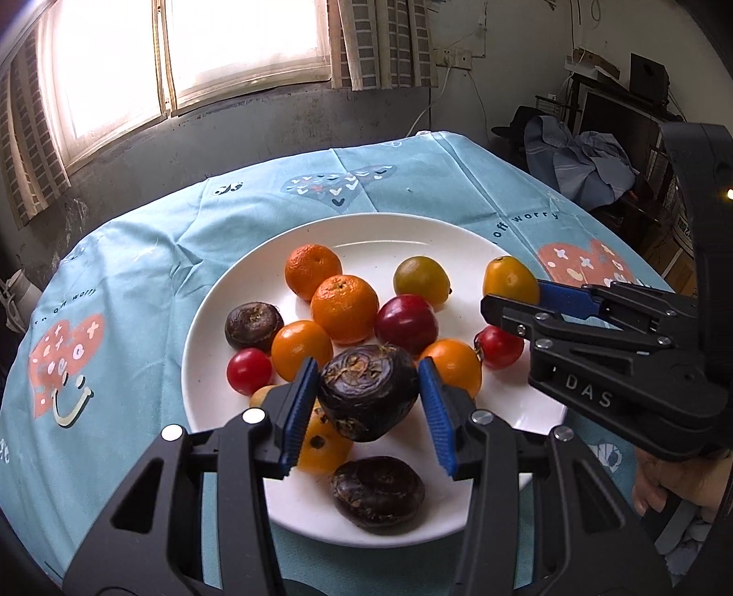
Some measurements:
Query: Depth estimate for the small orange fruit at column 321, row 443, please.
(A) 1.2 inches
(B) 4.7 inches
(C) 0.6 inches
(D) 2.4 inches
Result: B
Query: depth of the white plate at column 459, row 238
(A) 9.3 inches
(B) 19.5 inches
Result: A
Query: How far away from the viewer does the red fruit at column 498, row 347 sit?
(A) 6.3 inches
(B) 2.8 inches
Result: A
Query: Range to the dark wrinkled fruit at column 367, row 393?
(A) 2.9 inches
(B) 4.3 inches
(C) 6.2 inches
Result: B
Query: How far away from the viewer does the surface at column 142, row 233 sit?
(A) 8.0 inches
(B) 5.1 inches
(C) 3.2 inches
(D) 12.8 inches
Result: D
